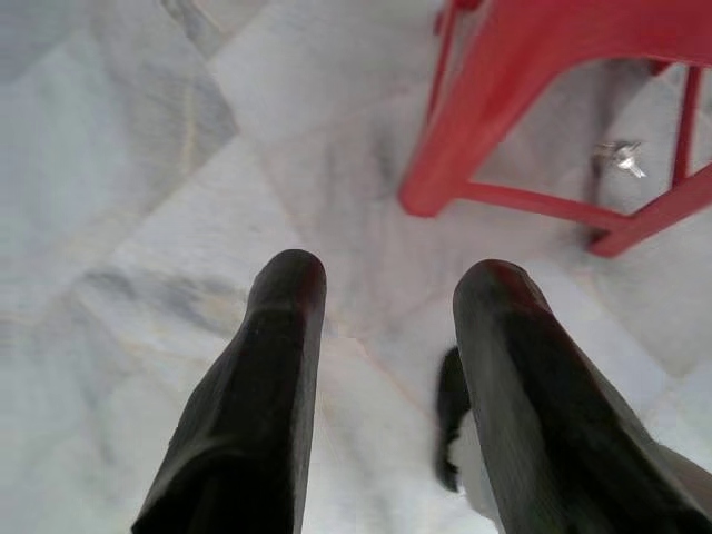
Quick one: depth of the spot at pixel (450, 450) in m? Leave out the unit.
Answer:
0.614
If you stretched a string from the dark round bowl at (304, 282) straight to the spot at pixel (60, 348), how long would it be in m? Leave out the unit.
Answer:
not in the image
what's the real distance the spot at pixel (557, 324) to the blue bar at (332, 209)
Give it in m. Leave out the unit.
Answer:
not in this picture
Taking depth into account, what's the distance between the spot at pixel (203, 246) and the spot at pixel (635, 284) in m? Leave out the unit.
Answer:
0.630
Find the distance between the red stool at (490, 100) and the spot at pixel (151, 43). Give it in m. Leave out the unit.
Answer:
0.602
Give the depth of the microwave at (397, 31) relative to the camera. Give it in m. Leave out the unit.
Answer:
no microwave in this image
